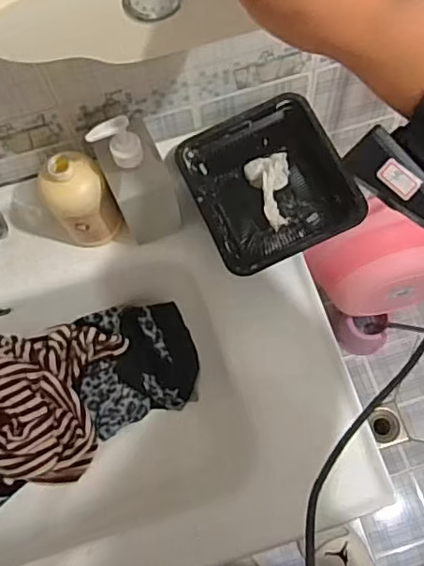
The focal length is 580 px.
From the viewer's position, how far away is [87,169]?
643 mm

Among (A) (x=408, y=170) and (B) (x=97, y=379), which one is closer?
(A) (x=408, y=170)

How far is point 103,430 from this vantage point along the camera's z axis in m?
0.80

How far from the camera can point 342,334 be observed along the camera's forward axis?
4.607ft

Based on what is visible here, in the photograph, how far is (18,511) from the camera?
2.519ft

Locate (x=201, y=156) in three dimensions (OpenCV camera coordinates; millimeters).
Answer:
(-12, -157, 740)

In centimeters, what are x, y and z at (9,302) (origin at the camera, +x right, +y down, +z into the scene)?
(-26.7, 2.6, 78.0)

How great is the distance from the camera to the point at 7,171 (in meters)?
0.73

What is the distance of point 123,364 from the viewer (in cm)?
81.9

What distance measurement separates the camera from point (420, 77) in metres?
0.32

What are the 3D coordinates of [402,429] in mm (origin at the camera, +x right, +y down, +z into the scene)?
(461, 354, 1379)

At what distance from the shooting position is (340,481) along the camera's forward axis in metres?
0.63

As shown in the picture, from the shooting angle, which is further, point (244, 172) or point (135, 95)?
point (244, 172)

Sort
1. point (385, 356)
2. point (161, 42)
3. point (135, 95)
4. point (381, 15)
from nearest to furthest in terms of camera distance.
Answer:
point (381, 15)
point (161, 42)
point (135, 95)
point (385, 356)

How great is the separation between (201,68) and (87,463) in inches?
20.58

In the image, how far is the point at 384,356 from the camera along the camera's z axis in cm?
145.5

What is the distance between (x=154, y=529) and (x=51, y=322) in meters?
0.33

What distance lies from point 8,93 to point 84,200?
0.425ft

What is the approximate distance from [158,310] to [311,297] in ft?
0.74

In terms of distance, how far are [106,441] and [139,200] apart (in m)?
0.35

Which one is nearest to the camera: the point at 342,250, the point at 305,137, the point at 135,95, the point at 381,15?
the point at 381,15

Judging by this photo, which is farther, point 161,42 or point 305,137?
point 305,137

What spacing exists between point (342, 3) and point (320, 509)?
1.633 ft
